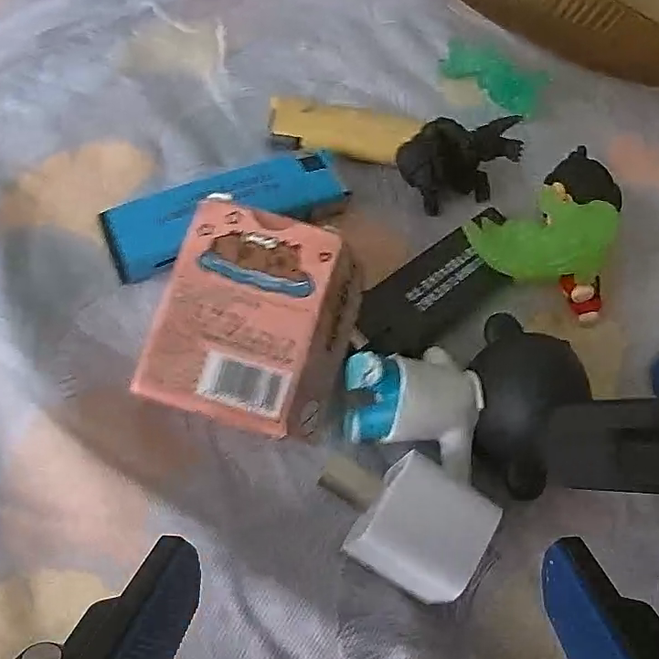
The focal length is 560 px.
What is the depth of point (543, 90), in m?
0.251
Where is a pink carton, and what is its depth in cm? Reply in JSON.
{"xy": [241, 317], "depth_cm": 13.6}
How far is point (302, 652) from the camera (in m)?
0.131
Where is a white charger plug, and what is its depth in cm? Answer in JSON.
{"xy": [422, 526], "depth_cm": 12.7}
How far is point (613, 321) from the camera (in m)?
0.201
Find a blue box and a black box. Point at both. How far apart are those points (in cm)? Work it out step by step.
Blue box: pixel (159, 225), depth ≈ 15.3 cm
Black box: pixel (436, 286), depth ≈ 17.0 cm
Difference across the image ≈ 8.5 cm
Depth difference = 17.0 - 15.3 = 1.7 cm
Total distance = sqrt(difference across the image^2 + depth difference^2) = sqrt(8.5^2 + 1.7^2) = 8.7 cm
